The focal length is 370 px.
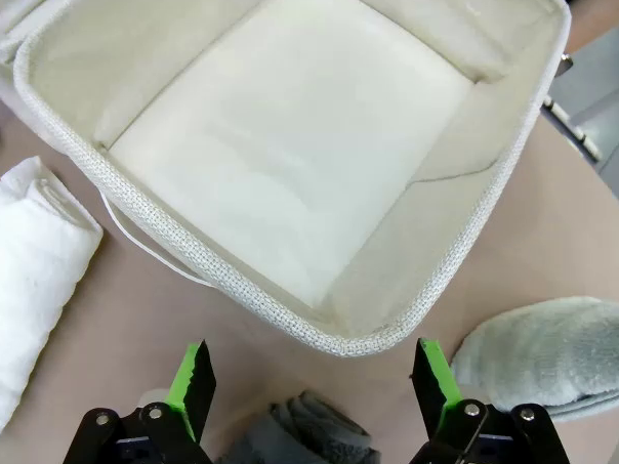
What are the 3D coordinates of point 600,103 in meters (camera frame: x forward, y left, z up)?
(1.395, -1.459, 0.657)

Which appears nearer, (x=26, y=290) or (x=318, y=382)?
(x=26, y=290)

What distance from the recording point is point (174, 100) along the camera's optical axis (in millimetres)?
264

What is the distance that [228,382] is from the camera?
0.233 m

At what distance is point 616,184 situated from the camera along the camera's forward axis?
1367mm

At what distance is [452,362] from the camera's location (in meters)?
0.251

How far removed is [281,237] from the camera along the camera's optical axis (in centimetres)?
25.4

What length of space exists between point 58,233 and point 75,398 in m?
0.129

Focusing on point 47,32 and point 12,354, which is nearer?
point 47,32

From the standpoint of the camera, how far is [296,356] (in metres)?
0.242

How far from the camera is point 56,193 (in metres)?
0.240

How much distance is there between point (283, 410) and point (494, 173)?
16.1cm

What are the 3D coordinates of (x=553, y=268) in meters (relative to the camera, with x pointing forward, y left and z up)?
(0.285, -0.219, -0.032)

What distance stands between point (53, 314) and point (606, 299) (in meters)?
0.473

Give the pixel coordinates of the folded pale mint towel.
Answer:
(562, 354)

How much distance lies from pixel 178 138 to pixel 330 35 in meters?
0.157

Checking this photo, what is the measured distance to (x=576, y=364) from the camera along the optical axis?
12.5cm

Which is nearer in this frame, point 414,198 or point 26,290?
point 26,290
